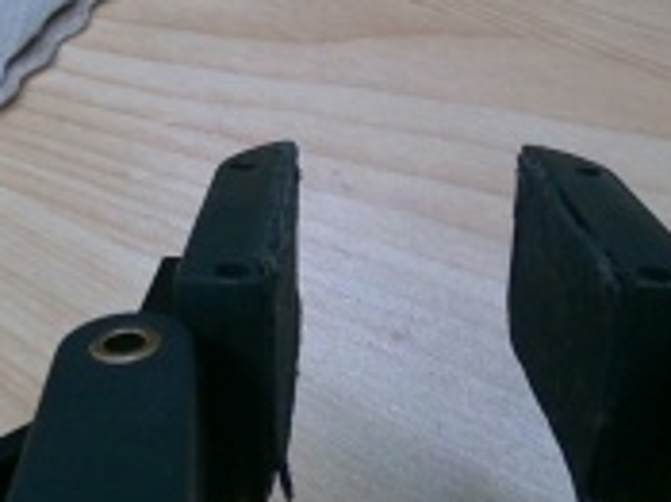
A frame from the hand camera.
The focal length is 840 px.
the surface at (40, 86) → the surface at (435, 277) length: 10.3 centimetres.
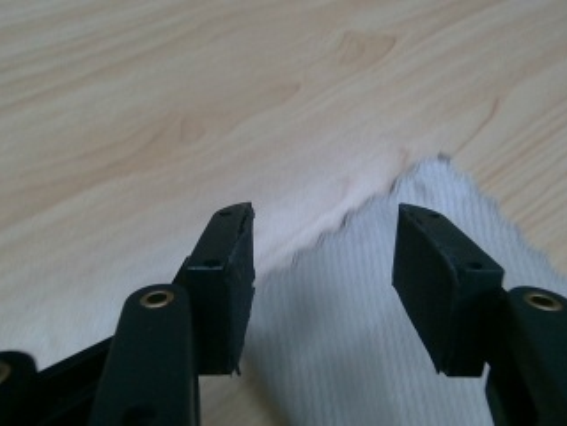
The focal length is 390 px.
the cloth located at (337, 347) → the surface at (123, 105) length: 14.2 centimetres.
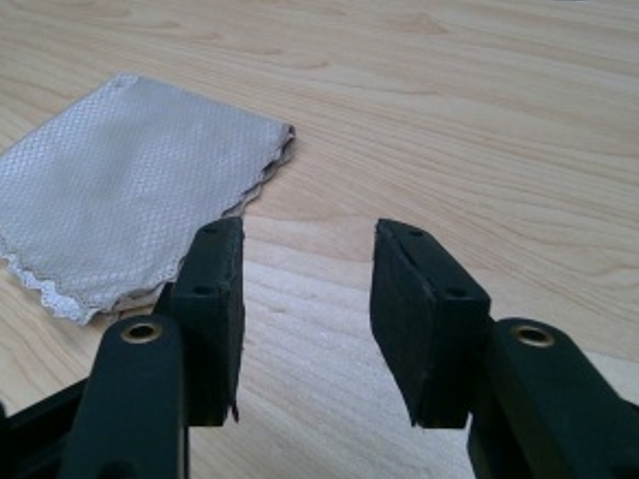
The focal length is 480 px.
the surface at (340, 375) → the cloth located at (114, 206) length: 12.7 centimetres.
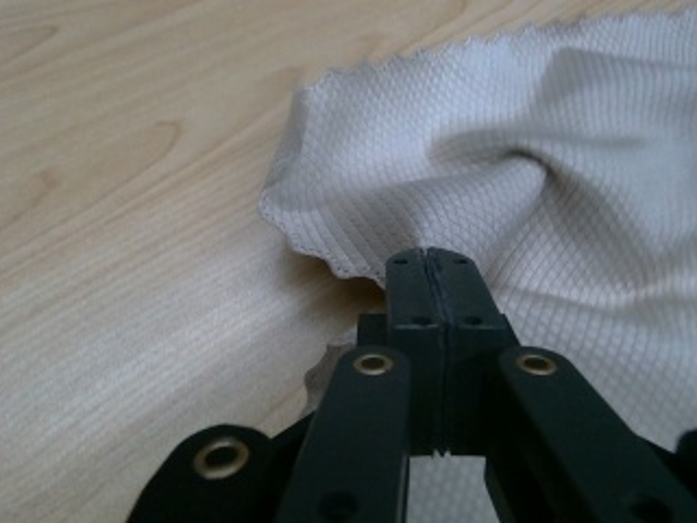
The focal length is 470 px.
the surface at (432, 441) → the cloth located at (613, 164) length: 11.6 centimetres.
